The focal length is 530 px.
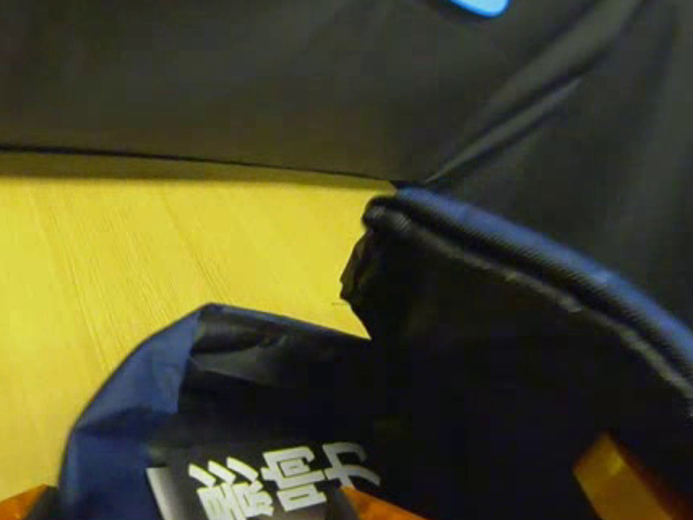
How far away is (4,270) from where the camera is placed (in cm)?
32.6

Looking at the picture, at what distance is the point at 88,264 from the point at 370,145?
1.259ft

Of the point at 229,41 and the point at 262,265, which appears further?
the point at 262,265

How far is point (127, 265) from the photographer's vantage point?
0.405m

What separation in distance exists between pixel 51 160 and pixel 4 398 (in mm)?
280

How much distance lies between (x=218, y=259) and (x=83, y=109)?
0.650 feet

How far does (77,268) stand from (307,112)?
0.291 metres

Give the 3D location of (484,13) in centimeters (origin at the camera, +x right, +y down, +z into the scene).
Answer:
(16.8, -29.8, 50.1)

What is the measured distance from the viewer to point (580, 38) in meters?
0.615

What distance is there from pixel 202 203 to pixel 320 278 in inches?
5.95

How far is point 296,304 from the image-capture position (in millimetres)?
486

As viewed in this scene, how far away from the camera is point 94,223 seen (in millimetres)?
416

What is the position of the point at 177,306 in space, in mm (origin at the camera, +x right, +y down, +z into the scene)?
(-136, 43, 405)

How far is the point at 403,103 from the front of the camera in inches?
22.93

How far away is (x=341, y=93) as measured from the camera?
515 mm

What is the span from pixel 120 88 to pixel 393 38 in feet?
0.880

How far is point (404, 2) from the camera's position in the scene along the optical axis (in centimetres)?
43.4

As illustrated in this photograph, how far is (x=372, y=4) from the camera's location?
0.417m

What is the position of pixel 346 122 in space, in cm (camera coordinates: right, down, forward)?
(0.6, -17.3, 56.6)
